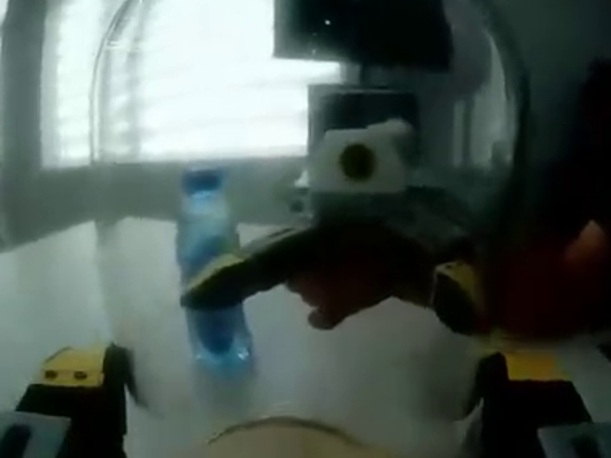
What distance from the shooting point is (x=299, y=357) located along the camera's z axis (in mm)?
400

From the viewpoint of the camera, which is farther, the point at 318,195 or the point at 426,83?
the point at 426,83

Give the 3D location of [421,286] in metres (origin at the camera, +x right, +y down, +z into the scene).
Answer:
(0.075, 0.038, 0.210)

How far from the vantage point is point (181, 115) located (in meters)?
1.307

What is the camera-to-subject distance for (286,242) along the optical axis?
0.769 ft

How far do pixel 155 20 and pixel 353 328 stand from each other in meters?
1.526

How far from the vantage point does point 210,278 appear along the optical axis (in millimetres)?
208

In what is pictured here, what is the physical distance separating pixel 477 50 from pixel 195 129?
3.792ft

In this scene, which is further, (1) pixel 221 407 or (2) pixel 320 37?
(2) pixel 320 37

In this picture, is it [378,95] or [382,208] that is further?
[378,95]

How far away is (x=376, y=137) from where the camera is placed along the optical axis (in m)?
0.232

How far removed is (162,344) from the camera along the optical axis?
422 millimetres

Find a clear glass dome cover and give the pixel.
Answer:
[315,71]

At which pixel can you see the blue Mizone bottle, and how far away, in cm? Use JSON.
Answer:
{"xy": [218, 333], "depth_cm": 34.0}

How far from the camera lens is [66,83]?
1403mm

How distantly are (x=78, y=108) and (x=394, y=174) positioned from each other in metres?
1.822

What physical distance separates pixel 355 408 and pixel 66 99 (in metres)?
1.956

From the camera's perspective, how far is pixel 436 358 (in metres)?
0.363

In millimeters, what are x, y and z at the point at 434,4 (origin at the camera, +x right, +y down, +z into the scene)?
(428, -732, 886)
